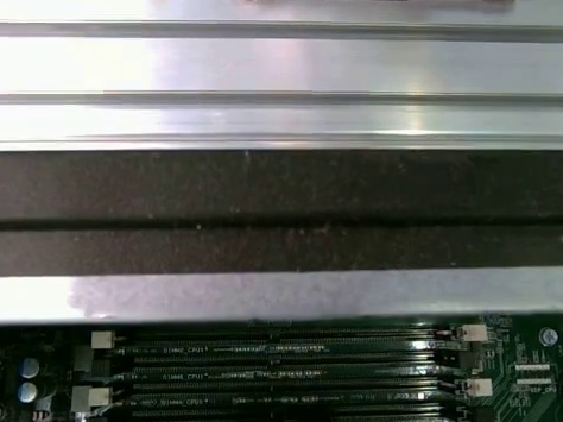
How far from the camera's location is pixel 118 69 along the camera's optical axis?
23.9 cm

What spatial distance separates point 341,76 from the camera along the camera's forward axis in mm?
245

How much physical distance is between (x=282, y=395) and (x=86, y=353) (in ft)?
0.262

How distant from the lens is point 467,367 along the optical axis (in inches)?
7.00

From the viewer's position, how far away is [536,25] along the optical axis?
0.844ft

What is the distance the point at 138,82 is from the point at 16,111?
6.1 cm

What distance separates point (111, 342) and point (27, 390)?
3.9 cm

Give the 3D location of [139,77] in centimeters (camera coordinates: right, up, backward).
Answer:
(-7.1, 6.7, -23.8)

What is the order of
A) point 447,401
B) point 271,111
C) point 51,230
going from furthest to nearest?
1. point 271,111
2. point 447,401
3. point 51,230

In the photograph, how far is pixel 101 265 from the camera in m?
0.049

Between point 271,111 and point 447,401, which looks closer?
point 447,401

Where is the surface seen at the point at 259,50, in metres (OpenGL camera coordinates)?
(-0.011, 0.082, -0.245)

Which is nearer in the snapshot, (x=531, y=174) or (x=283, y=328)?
(x=531, y=174)

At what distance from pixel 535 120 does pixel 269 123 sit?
13.7cm

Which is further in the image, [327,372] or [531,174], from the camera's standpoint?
[327,372]

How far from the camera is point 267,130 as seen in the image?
0.781 ft

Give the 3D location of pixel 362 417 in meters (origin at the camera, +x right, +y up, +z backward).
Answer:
(0.033, -0.083, -0.184)

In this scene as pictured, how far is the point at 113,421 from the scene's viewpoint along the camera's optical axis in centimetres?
17.0

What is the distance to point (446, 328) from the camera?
189mm

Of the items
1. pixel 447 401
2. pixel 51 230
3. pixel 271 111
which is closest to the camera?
pixel 51 230

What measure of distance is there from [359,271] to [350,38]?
0.223 metres

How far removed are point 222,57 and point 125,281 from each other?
0.213 meters

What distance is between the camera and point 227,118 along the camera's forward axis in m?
0.238
